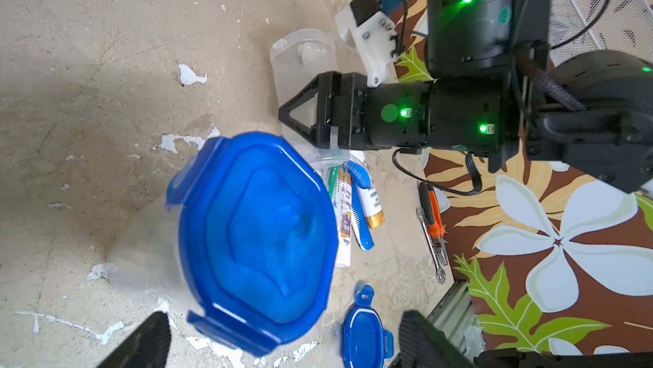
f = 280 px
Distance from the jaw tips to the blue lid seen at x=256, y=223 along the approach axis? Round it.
I'd say 3 cm.

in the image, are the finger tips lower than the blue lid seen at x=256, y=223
Yes.

